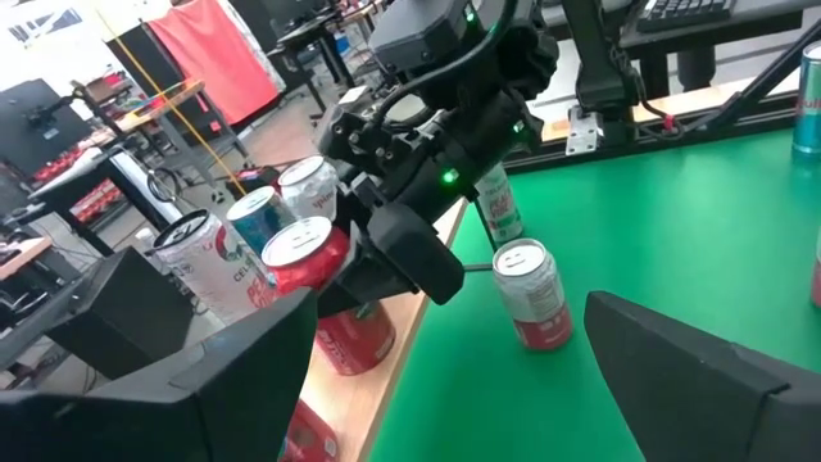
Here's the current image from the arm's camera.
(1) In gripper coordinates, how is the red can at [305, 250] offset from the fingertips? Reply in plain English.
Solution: Move the gripper 8.8 cm to the left, 5.6 cm down and 17.8 cm forward.
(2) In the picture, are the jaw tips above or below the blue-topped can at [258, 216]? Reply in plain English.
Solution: The jaw tips appear below the blue-topped can at [258, 216] in the picture.
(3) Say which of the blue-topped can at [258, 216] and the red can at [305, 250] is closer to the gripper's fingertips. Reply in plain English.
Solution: Go with the red can.
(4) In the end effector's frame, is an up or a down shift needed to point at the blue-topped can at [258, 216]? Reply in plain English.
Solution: You'd move down.
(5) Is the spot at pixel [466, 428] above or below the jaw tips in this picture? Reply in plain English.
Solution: The spot at pixel [466, 428] appears below the jaw tips in the picture.
